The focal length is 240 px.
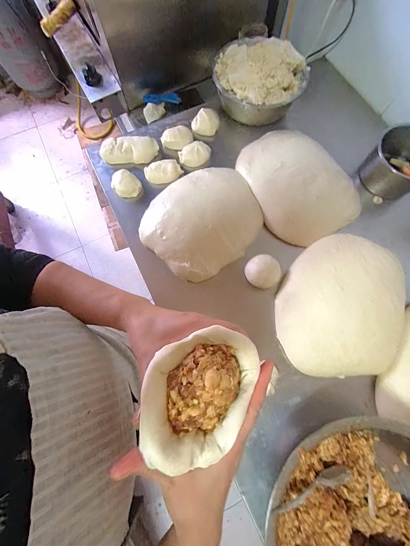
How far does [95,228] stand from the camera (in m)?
1.569

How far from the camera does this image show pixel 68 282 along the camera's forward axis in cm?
28.9

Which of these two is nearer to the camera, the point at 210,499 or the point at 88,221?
the point at 210,499

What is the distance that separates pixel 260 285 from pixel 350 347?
8.47 inches

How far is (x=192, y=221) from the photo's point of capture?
53.4cm

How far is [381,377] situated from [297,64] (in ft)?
2.543

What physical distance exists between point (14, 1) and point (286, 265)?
7.336ft

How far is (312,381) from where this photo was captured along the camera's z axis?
51.6 centimetres

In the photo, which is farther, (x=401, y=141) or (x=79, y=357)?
(x=401, y=141)

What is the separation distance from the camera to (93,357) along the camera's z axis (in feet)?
0.826

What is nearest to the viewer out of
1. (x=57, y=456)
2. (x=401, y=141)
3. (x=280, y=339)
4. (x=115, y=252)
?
(x=57, y=456)

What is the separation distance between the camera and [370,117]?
72.5 centimetres

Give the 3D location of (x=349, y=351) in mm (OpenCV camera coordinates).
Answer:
(286, 156, 476)

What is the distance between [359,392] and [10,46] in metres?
2.735

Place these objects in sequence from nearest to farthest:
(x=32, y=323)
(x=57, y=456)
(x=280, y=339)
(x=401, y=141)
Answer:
(x=57, y=456) < (x=32, y=323) < (x=280, y=339) < (x=401, y=141)

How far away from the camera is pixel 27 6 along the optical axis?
55.39 inches

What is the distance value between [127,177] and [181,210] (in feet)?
0.591

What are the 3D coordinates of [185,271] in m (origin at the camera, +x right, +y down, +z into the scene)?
(-0.044, -0.004, 0.540)

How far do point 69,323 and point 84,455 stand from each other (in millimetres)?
122

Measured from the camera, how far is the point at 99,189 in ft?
5.116

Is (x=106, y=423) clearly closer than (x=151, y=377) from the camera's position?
No

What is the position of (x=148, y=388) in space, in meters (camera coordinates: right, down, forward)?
(-0.047, 0.095, 0.198)

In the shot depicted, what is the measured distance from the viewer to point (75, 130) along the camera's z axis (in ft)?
5.740
